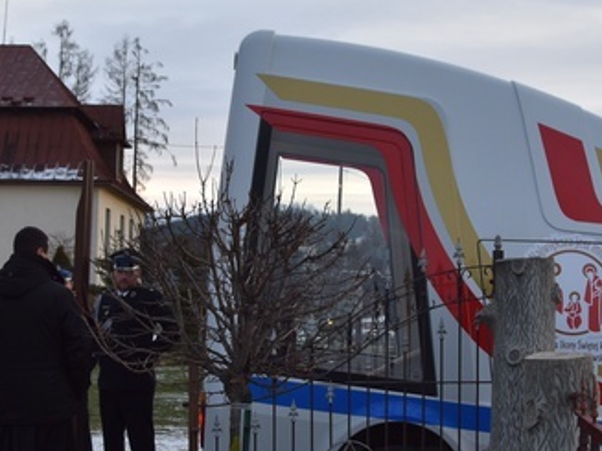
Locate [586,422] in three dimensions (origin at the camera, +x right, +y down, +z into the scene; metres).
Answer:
(0.99, 0.68, 4.11)

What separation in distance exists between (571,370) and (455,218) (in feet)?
10.4

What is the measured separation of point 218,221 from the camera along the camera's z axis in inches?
207

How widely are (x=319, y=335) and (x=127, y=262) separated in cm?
405

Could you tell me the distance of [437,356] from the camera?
24.1 feet

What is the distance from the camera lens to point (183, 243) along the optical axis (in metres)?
5.41

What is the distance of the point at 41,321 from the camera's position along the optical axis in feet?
23.2

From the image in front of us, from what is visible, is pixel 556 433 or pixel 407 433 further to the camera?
pixel 407 433

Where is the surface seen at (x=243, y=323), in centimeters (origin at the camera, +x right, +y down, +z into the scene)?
(-23, 39, 482)

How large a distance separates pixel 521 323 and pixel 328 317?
3.29ft

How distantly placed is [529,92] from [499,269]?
1.70 meters

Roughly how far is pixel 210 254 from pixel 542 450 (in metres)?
1.56

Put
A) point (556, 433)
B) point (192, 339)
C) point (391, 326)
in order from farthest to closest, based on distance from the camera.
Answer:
point (391, 326) → point (192, 339) → point (556, 433)

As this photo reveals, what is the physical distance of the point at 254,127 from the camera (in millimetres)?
7471

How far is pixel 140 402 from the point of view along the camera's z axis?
905 cm

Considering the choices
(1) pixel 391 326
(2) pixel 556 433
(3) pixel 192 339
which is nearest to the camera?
(2) pixel 556 433

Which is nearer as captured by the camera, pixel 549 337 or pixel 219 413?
pixel 549 337

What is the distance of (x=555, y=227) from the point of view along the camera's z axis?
7499 mm

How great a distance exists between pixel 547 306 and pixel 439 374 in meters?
1.37

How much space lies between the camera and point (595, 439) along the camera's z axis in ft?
12.9

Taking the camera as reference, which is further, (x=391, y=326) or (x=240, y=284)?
(x=391, y=326)

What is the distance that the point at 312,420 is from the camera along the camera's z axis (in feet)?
23.7

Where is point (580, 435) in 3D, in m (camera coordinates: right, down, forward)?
(1.00, 0.75, 4.26)
